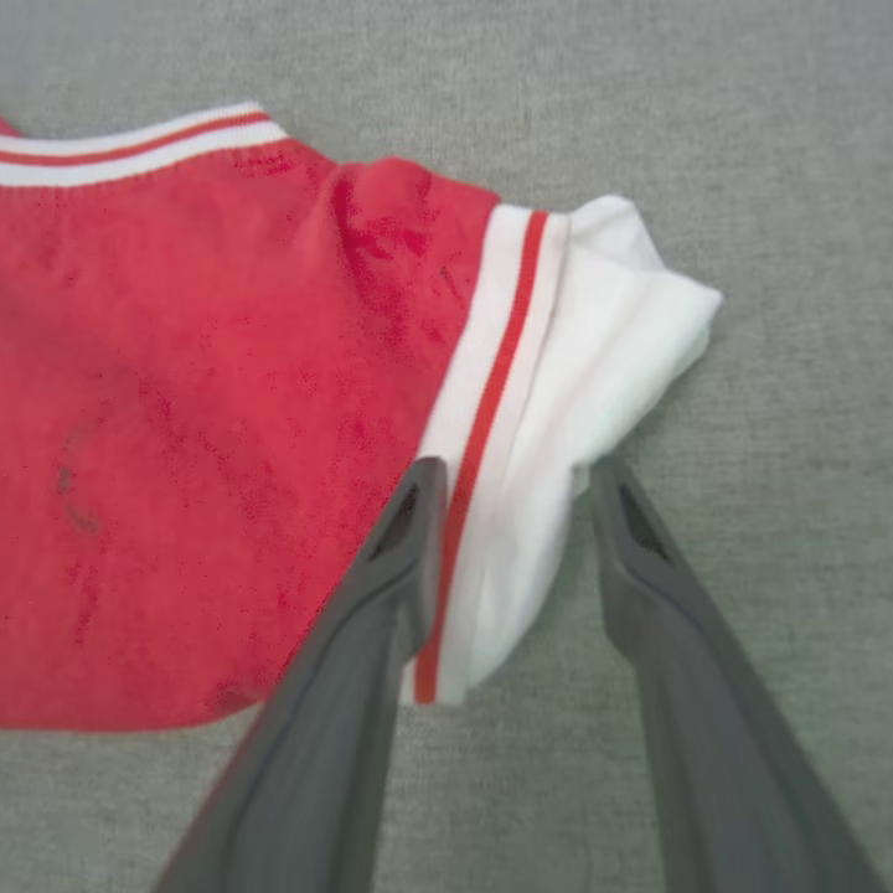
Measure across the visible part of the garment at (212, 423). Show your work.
Real size: about 15.6 cm
Opposite edges: (205, 719), (221, 109)
Apparent size = sqrt((221 - 205)^2 + (719 - 109)^2) = 610 px
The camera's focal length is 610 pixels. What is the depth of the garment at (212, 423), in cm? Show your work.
Distance = focal length * real size / apparent size = 610 * 15.6 / 610 = 15.6 cm
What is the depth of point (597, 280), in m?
0.132
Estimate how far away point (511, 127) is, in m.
0.158
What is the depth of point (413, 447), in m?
0.133
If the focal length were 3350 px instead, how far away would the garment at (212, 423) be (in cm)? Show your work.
Distance = focal length * real size / apparent size = 3350 * 15.6 / 610 = 85.7 cm
